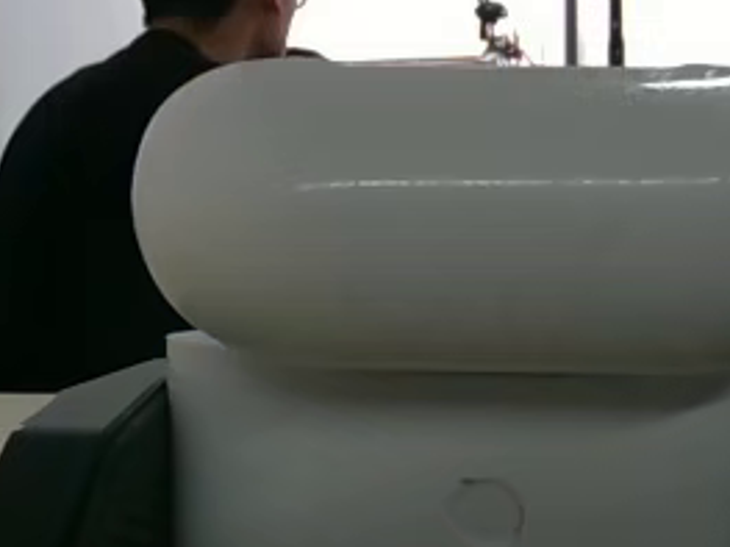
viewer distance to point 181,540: 9.1 cm
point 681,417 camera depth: 8.3 cm
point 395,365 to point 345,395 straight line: 0.6 cm
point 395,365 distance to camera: 8.3 cm
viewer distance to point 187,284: 8.2 cm
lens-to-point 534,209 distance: 7.7 cm
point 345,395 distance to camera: 8.6 cm
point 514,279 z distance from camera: 7.7 cm
